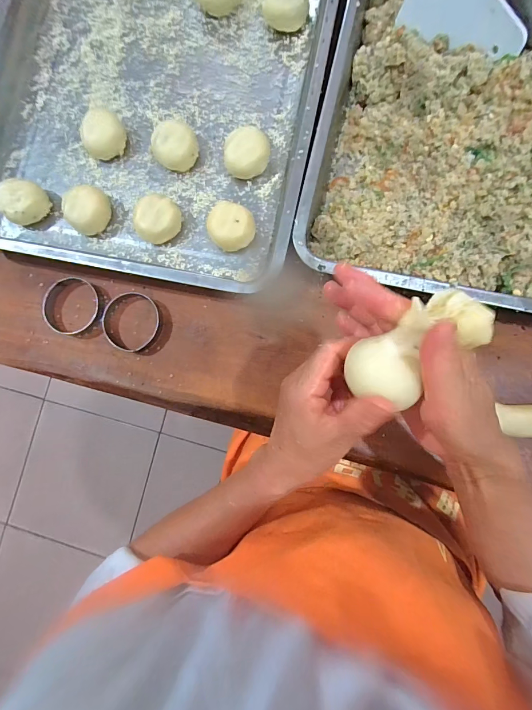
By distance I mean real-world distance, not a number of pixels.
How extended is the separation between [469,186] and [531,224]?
0.204ft

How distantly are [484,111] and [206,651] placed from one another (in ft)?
1.528

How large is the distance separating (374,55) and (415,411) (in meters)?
0.380

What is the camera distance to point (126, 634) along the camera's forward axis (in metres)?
0.203

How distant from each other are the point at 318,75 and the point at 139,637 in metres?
0.506

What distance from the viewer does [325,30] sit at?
0.357m

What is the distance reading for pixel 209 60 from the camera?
40.1cm

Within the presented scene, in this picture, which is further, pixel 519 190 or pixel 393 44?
pixel 393 44

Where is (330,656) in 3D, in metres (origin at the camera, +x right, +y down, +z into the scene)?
(0.034, 0.160, 0.178)

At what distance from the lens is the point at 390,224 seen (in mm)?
333

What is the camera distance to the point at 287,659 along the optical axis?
0.580ft

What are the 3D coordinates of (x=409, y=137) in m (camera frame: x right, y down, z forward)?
(0.143, -0.216, 0.334)

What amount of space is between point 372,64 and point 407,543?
476 mm

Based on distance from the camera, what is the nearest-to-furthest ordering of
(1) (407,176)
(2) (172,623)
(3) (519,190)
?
(2) (172,623) → (3) (519,190) → (1) (407,176)

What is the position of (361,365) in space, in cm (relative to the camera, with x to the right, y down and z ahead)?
(5.7, 0.6, 20.0)

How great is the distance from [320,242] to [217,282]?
12.0 centimetres

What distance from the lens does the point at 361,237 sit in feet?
1.128

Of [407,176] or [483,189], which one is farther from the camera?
[407,176]

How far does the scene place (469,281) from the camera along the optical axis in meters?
0.318

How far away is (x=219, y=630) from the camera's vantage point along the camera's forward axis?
0.198m

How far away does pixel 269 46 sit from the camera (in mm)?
410

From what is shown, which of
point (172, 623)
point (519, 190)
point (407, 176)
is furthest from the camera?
point (407, 176)

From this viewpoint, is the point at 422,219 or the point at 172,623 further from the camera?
the point at 422,219
